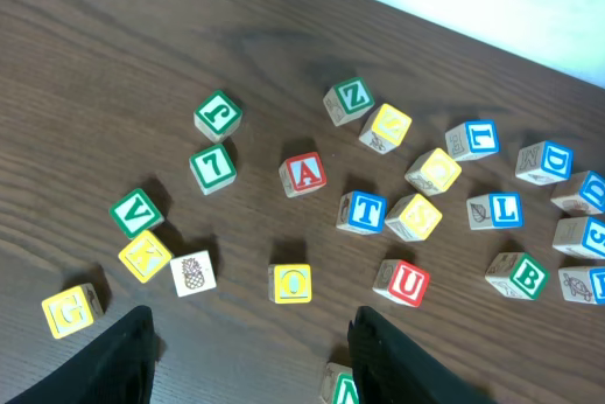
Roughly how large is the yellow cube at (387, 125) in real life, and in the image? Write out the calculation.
Actual span: about 4.0 cm
Endpoints: (373, 149), (397, 110)
Span in the image = sqrt((397 - 373)^2 + (149 - 110)^2) = 46 px
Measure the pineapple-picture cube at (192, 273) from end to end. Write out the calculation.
Actual span: about 2.9 cm
Endpoints: (174, 278), (211, 268)
Span in the image = sqrt((211 - 174)^2 + (278 - 268)^2) = 38 px
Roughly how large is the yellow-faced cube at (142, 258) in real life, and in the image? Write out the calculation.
Actual span: about 3.1 cm
Endpoints: (129, 270), (160, 242)
Span in the image = sqrt((160 - 129)^2 + (270 - 242)^2) = 42 px
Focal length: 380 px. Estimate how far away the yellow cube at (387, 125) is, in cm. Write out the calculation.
Distance from the camera = focal length * actual span / span in the image = 380 * 4.0 / 46 = 33.0 cm
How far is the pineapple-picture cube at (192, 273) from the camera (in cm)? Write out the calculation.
Distance from the camera = focal length * actual span / span in the image = 380 * 2.9 / 38 = 29.0 cm
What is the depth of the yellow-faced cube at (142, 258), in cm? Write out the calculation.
Distance from the camera = focal length * actual span / span in the image = 380 * 3.1 / 42 = 28.0 cm
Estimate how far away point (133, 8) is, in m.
0.357
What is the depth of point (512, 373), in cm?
34.2
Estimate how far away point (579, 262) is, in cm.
36.8
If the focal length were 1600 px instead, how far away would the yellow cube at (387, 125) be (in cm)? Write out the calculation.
Distance from the camera = focal length * actual span / span in the image = 1600 * 4.0 / 46 = 139.1 cm
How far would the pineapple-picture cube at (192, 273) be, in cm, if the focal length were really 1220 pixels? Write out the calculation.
Distance from the camera = focal length * actual span / span in the image = 1220 * 2.9 / 38 = 93.1 cm
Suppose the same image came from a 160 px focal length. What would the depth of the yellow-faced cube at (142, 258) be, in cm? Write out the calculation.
Distance from the camera = focal length * actual span / span in the image = 160 * 3.1 / 42 = 11.8 cm
